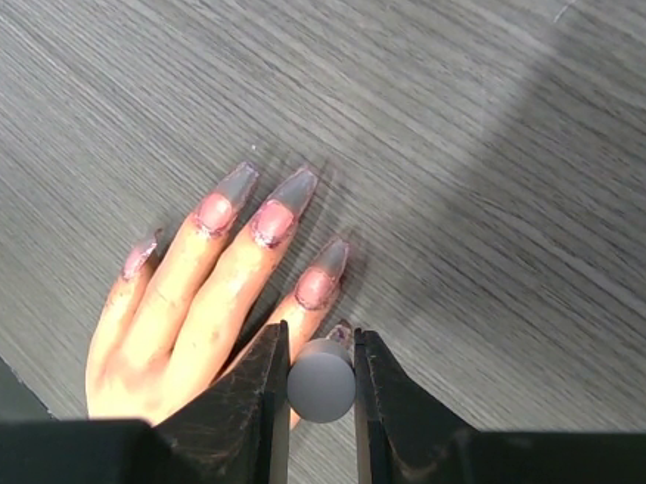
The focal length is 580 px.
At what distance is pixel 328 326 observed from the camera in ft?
0.593

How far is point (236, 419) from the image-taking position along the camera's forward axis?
0.083 meters

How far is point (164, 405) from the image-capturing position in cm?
19.7

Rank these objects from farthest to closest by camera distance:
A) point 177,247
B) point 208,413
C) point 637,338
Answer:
point 177,247 → point 637,338 → point 208,413

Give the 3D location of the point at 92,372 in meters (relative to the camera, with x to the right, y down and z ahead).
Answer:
(-0.092, 0.052, 0.230)

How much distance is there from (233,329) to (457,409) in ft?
0.232

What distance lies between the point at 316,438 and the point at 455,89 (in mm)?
133

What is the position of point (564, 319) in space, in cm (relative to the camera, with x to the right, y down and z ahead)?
(5.7, 1.8, 13.4)

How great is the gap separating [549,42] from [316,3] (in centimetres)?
5.8

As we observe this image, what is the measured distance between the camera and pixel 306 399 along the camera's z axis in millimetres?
127

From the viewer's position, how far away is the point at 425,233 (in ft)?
0.488

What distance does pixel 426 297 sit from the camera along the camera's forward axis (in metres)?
0.155

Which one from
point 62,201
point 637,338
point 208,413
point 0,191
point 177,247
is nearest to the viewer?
point 208,413

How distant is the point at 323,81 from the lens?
5.94 inches

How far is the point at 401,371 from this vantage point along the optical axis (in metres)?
0.106

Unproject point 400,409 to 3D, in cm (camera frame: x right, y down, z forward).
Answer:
(1.2, 2.6, 8.7)

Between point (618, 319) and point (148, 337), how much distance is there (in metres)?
0.142

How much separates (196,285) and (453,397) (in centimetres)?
8.4

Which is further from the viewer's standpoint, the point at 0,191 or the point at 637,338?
the point at 0,191

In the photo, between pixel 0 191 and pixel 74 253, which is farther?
pixel 0 191

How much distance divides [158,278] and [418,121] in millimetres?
97

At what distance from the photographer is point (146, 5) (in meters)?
0.179

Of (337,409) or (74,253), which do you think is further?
(74,253)
